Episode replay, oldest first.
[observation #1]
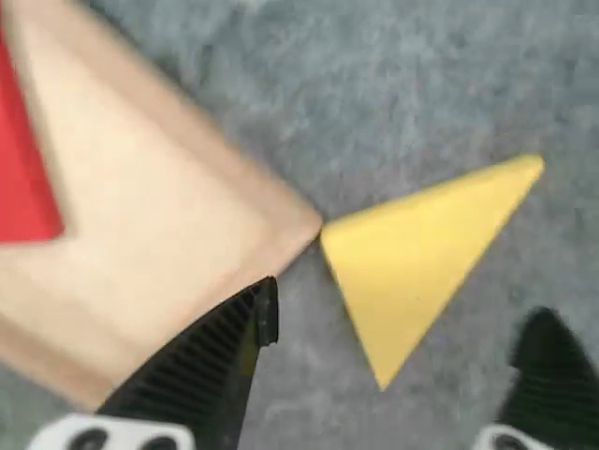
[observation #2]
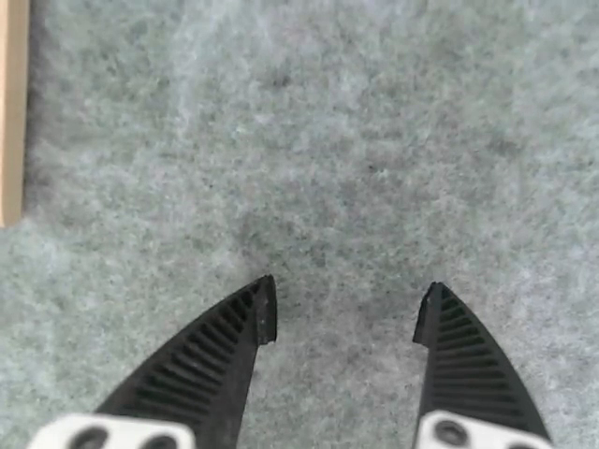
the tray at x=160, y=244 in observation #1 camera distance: 5.6 inches
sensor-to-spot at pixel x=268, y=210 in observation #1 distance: 5.2 inches
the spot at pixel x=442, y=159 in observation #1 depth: 5.2 inches
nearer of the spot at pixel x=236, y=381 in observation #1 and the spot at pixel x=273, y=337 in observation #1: the spot at pixel x=236, y=381 in observation #1
